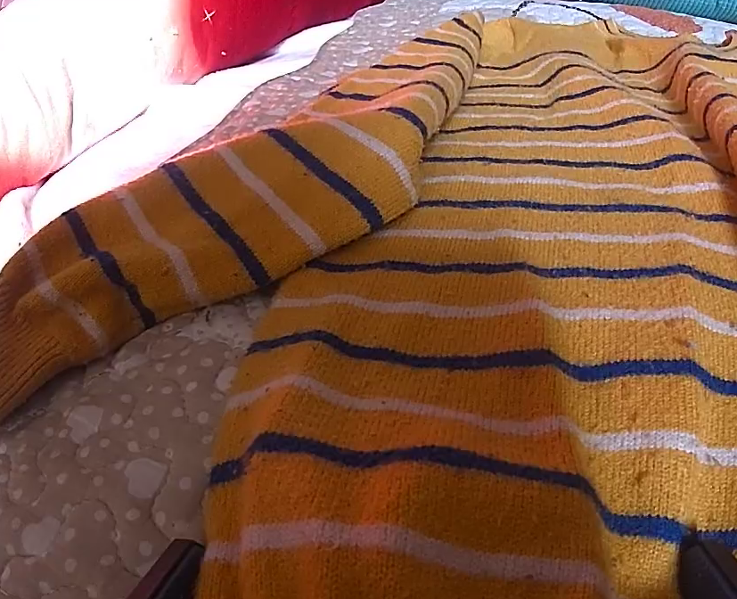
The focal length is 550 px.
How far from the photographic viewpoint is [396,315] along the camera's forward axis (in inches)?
6.17

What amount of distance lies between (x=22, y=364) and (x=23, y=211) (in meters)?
0.251

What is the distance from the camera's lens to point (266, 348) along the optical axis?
15.2 centimetres

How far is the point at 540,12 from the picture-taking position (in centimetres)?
49.9

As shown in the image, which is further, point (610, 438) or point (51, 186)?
point (51, 186)

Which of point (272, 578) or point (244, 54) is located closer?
point (272, 578)

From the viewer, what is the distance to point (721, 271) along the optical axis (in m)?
0.145

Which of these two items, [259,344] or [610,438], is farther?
[259,344]

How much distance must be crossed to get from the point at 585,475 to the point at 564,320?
0.052 metres

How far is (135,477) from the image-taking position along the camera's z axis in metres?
0.129

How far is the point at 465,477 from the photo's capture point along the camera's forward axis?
9.9cm

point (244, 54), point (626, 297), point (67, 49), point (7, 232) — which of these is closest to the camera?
point (626, 297)

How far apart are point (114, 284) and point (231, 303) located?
1.62 inches

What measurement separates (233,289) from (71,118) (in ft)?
1.102

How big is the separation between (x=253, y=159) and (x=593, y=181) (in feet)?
0.431

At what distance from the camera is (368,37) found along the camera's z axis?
495 millimetres

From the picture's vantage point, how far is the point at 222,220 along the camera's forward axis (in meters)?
0.187

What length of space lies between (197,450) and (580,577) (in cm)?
9.8

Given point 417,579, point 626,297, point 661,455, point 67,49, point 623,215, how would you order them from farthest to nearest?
point 67,49 → point 623,215 → point 626,297 → point 661,455 → point 417,579

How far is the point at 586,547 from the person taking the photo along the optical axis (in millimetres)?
85

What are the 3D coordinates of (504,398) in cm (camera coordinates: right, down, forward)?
(3.2, 2.3, 12.4)

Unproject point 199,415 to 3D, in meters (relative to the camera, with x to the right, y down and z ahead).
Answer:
(-0.047, 0.030, 0.144)

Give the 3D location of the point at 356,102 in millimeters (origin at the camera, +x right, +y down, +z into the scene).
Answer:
(-8, -104, 276)
